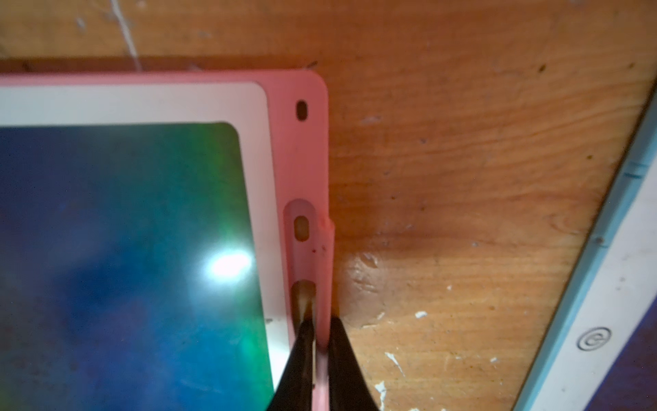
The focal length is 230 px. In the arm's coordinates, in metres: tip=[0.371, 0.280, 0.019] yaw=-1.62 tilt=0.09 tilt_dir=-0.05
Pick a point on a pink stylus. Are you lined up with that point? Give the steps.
Pink stylus: pixel (324, 281)
Going straight down, the gripper lands at: (324, 333)
Error right in the image ~ 0.001 m
Error up in the image ~ 0.027 m
Image right, in the arm's axes = (cos(yaw), sin(yaw)) = (cos(-1.62), sin(-1.62)) = (-0.049, -0.999)
Image up, in the arm's axes = (-sin(yaw), cos(yaw)) = (0.999, -0.049)
Move = error right * image right + error up * image up = 0.001 * (-0.049, -0.999) + 0.027 * (0.999, -0.049) = (0.027, -0.002) m
Target = tip + move = (0.371, 0.280) + (0.027, -0.002) = (0.398, 0.278) m
Length of the move = sqrt(0.027**2 + (-0.002)**2) = 0.027 m
Lined up (within 0.02 m)? 0.027 >= 0.02, so no
